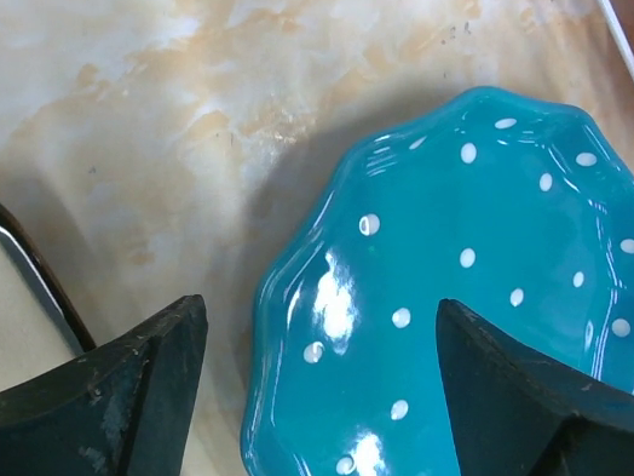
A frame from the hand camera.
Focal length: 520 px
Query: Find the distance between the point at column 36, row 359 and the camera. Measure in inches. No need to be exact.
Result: Its depth is about 5 in.
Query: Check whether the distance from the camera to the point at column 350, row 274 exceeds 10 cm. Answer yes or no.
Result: yes
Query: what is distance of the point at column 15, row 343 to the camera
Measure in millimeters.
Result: Estimated at 133 mm.
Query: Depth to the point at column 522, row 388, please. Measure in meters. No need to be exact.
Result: The point at column 522, row 388 sits about 0.08 m away.
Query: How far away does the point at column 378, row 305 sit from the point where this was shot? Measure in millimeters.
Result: Approximately 188 mm.
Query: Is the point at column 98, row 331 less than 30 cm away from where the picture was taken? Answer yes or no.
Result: yes
